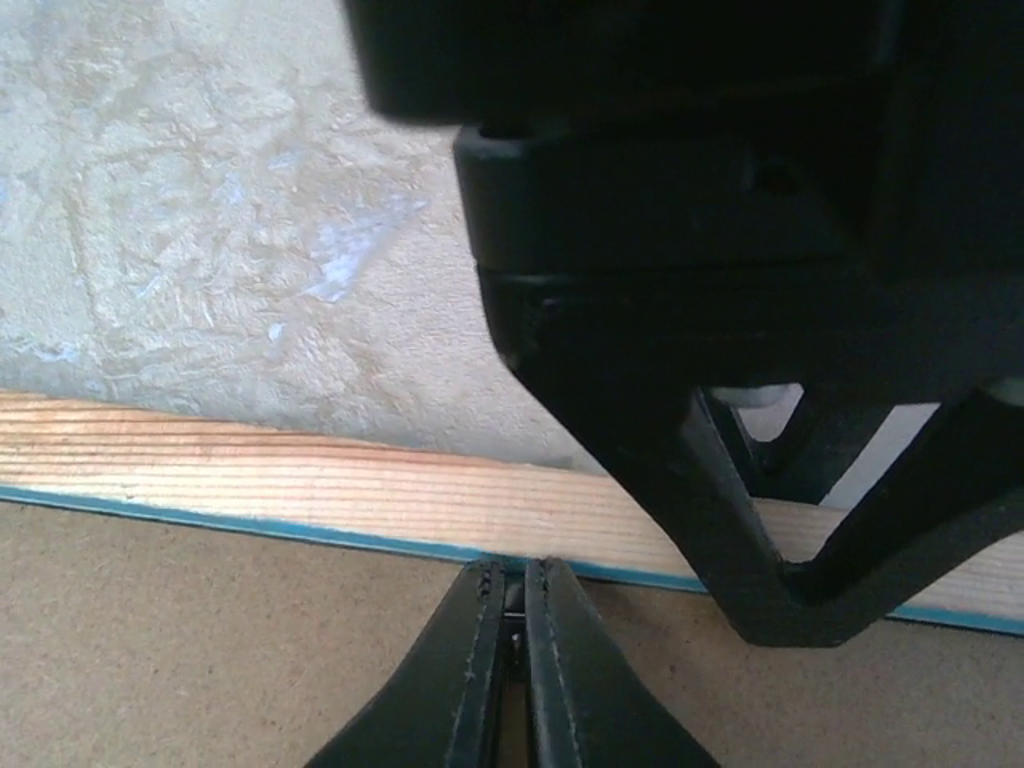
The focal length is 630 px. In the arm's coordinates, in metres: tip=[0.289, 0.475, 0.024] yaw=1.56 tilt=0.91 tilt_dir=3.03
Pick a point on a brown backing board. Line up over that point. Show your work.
Brown backing board: pixel (192, 640)
Where the gripper would land: (516, 598)
Gap right in the image ≈ -0.051 m
Gap up in the image ≈ -0.006 m
Image right, in the arm's axes = (cos(yaw), sin(yaw)) = (cos(1.56), sin(1.56)) = (0.011, 1.000)
Image up, in the arm's axes = (-sin(yaw), cos(yaw)) = (-1.000, 0.011)
Move = gap right × image right + gap up × image up = -0.051 × (0.011, 1.000) + (-0.006) × (-1.000, 0.011) = (0.005, -0.051) m
Goal = tip + move = (0.289, 0.475) + (0.005, -0.051) = (0.294, 0.424) m
Length of the move = √(0.005² + (-0.051)²) = 0.051 m
Lined up before the move (within 0.02 m)? 0.051 ≥ 0.02, so no
